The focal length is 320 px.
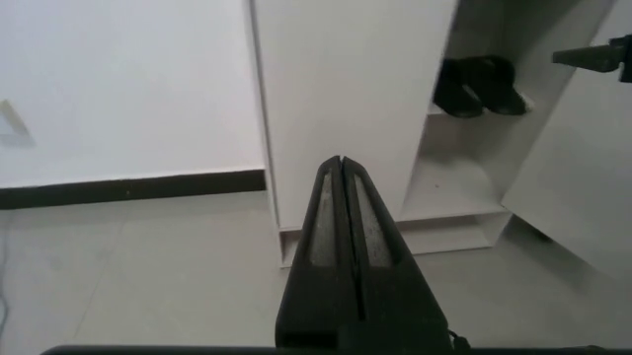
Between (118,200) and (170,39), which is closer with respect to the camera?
(170,39)

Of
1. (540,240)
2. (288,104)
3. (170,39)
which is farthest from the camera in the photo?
(540,240)

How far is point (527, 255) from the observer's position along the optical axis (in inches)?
31.66

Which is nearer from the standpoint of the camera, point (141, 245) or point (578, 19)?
point (578, 19)

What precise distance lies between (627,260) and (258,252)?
28.30 inches

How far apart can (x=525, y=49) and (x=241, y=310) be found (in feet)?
2.587

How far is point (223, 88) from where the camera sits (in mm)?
734

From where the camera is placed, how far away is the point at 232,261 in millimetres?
764

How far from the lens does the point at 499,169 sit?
2.430 ft

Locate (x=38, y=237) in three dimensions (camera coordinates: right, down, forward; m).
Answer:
(-0.698, 0.141, 0.801)

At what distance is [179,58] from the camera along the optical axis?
685mm

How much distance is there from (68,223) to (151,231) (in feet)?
0.742

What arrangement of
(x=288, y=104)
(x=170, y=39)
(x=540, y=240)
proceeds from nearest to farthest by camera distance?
(x=288, y=104) < (x=170, y=39) < (x=540, y=240)

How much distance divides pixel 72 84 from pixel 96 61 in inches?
3.18

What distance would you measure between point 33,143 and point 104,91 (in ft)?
0.783

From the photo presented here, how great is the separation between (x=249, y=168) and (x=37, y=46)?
0.505 meters

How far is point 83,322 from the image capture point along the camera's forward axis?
2.169 ft

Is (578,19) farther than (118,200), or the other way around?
(118,200)

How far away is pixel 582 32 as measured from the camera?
0.505 metres

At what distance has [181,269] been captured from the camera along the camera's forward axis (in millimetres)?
746

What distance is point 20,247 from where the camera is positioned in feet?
2.563

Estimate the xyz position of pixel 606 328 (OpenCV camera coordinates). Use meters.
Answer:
(0.628, 0.318, 0.683)

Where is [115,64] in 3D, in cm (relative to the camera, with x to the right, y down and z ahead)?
(-42.5, -24.9, 67.6)
